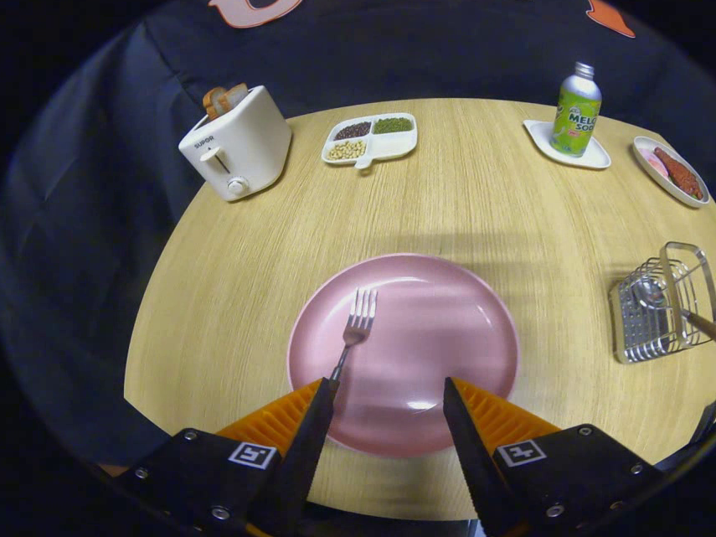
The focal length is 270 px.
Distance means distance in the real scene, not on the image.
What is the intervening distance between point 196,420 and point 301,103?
0.908 metres

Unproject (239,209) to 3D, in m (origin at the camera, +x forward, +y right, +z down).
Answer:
(0.431, -0.204, -0.116)

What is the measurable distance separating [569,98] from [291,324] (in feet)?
1.613

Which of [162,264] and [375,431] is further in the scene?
[162,264]

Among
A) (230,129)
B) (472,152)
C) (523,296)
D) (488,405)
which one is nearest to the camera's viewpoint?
(488,405)

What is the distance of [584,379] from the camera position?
6.69 inches

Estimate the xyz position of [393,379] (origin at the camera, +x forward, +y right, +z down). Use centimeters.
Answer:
(22.5, 2.9, 11.4)

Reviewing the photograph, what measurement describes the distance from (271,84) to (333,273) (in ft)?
2.454

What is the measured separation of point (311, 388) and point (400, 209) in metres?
0.264

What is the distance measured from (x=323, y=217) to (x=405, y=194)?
113mm

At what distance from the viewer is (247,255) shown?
14.35 inches

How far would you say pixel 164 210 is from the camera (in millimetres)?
766

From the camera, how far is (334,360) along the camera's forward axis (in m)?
0.246

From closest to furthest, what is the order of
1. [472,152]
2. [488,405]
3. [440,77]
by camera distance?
[488,405], [472,152], [440,77]

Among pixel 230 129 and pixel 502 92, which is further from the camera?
pixel 502 92

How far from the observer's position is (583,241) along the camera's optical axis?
0.771 ft

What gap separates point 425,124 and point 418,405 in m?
0.492

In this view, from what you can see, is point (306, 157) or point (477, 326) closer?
point (477, 326)

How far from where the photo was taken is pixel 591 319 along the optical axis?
0.638 feet

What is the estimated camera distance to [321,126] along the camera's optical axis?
1.689 ft

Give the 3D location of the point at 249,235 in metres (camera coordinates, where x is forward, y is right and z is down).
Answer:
(0.386, -0.163, -0.056)

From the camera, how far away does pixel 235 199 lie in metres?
0.450

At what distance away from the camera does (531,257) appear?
0.817 ft
